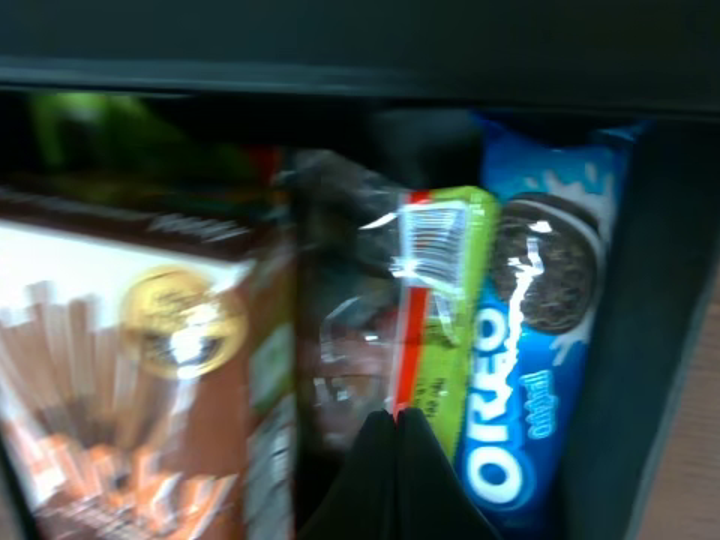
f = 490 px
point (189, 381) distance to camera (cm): 11.7
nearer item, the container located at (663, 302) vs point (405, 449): point (405, 449)
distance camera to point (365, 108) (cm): 17.1
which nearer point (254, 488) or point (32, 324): point (32, 324)
